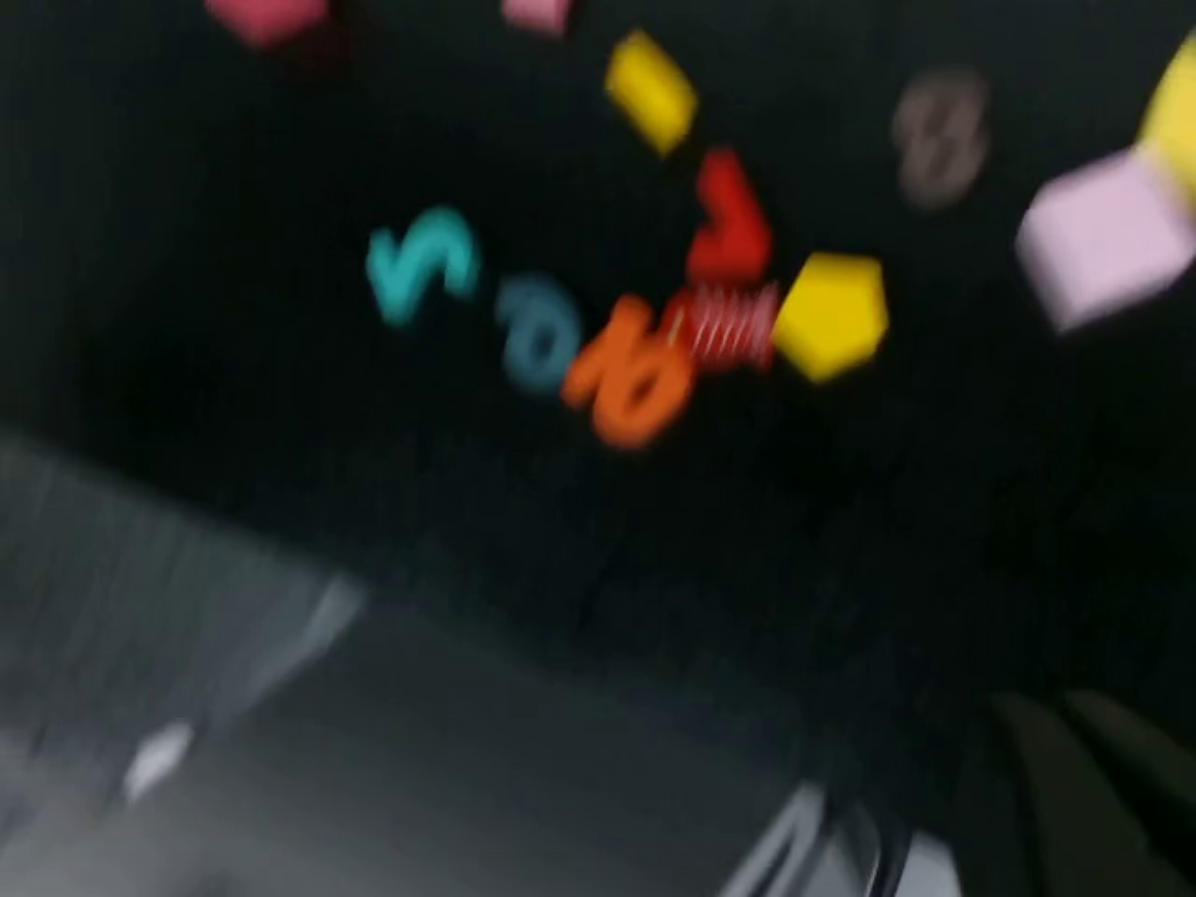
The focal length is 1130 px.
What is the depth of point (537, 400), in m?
0.405
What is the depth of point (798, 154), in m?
0.382
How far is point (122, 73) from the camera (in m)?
0.458
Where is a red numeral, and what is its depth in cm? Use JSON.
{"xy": [733, 219], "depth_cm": 38.4}
